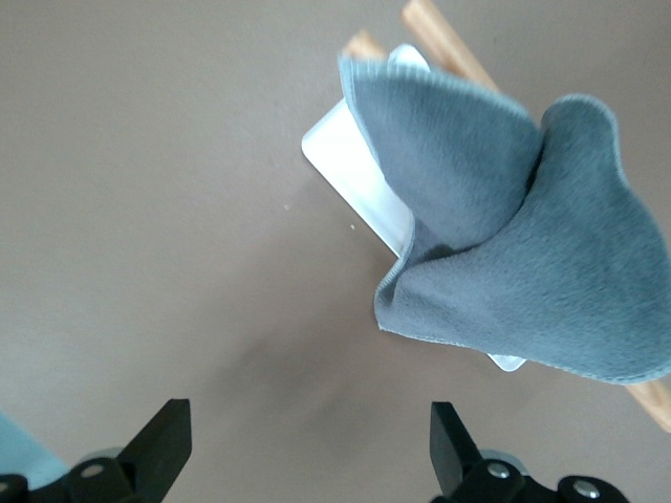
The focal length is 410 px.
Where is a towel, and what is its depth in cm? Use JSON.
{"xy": [503, 241], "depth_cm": 16.9}
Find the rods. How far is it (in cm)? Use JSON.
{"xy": [439, 37], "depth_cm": 18.8}
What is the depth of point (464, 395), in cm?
32.4
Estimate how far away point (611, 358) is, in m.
0.165
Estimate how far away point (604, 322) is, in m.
0.160
